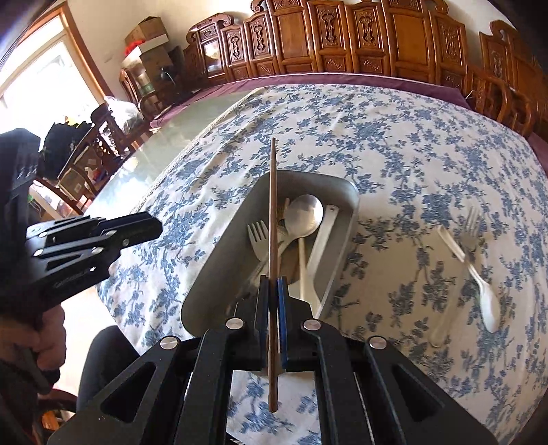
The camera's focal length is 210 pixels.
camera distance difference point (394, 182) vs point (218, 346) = 199 mm
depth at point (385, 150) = 299 mm
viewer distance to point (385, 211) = 243 mm
